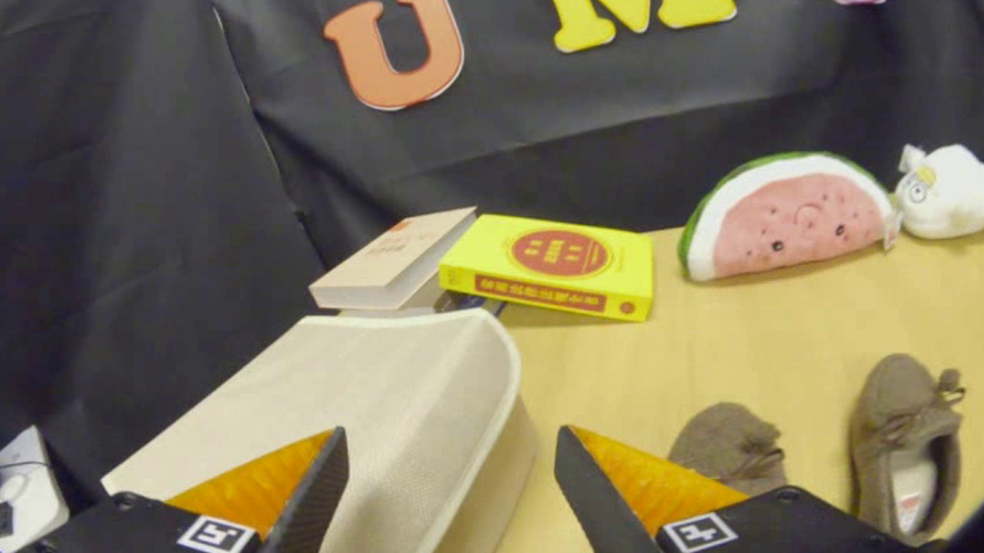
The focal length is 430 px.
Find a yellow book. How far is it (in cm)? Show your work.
Location: (552, 265)
Edges: (449, 250), (652, 280)
Size in pixels = √((652 - 449)² + (280 - 250)²) = 205 px
Actual size ≈ 25.6 cm
Distance from the camera = focal length · actual size / size in pixels = 430 · 25.6 / 205 = 53.7 cm
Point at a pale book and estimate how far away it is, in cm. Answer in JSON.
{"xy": [393, 261], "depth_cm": 58.8}
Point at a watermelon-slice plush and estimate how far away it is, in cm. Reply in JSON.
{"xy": [784, 218], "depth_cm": 39.7}
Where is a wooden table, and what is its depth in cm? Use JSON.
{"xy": [797, 341], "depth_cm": 31.1}
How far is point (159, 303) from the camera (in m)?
0.787
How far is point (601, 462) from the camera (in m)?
0.113
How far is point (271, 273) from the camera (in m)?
1.015
